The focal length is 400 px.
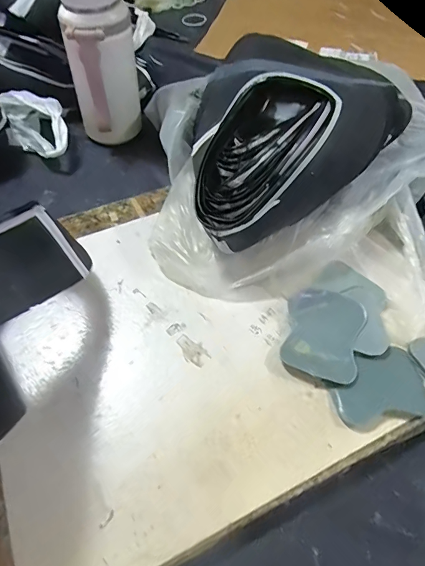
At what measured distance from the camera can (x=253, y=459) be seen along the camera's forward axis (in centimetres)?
29.4

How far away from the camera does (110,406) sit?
12.34 inches

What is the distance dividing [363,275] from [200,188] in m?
0.17

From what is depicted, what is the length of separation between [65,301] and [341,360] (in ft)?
0.80

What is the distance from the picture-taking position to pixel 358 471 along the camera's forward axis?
0.31 metres

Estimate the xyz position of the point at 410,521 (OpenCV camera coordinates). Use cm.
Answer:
(13.4, 16.1, 29.0)

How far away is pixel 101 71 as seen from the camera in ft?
1.48

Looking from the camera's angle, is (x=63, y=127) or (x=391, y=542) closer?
(x=391, y=542)

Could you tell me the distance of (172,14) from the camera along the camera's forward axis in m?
0.83

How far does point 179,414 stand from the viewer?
0.31 metres

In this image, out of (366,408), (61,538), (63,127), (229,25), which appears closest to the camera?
(61,538)

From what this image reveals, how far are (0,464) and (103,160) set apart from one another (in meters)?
0.37

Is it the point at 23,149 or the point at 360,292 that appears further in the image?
the point at 23,149

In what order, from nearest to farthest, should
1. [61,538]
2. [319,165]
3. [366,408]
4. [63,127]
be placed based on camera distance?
[61,538] < [366,408] < [319,165] < [63,127]

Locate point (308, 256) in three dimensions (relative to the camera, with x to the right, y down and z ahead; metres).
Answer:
(0.087, -0.025, 0.371)

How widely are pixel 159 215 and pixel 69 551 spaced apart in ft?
0.96

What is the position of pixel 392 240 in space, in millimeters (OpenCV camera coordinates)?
(186, -45, 423)

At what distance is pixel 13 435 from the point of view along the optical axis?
0.30m

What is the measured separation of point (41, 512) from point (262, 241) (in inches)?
11.12

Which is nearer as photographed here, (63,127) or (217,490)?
(217,490)

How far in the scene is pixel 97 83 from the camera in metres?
0.46

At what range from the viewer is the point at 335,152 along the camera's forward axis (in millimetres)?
363

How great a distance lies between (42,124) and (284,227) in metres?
0.38
